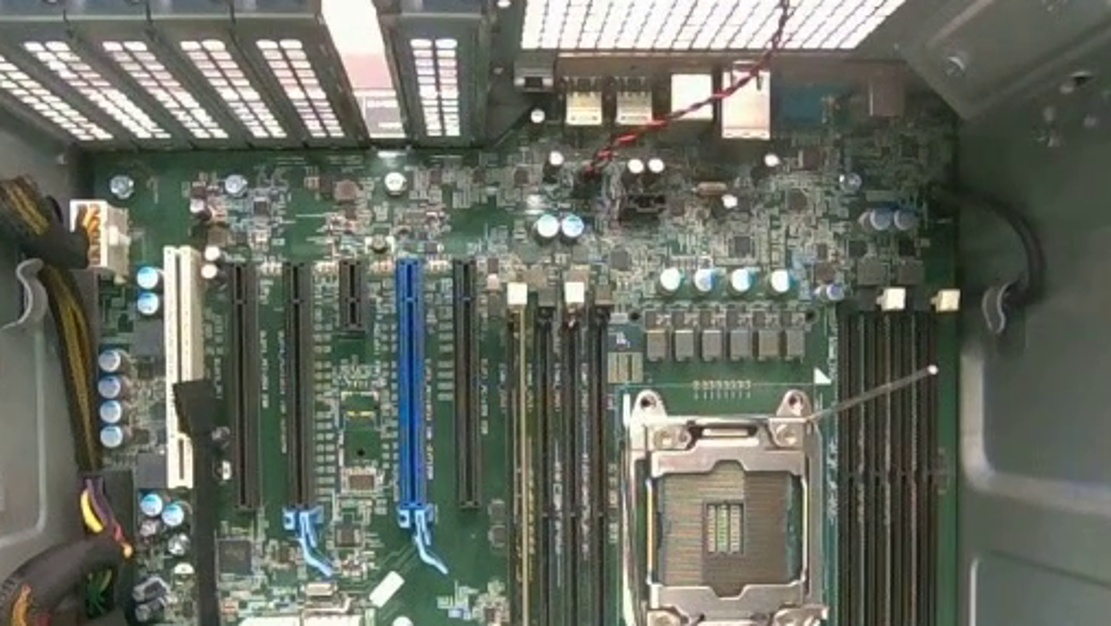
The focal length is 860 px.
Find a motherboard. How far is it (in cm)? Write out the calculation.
Location: (536, 386)
Edge pixels: (136, 478), (954, 450)
Apparent size = √((954 − 136)² + (478 − 450)²) = 818 px
Actual size ≈ 30.9 cm
Depth = focal length × actual size / apparent size = 860 × 30.9 / 818 = 32.5 cm
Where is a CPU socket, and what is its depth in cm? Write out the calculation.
Location: (720, 491)
Edge pixels: (624, 528), (820, 522)
Apparent size = √((820 − 624)² + (528 − 522)²) = 196 px
Actual size ≈ 7.6 cm
Depth = focal length × actual size / apparent size = 860 × 7.6 / 196 = 33.3 cm
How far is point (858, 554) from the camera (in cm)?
32.6
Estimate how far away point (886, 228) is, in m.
0.325
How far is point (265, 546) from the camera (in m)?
0.322
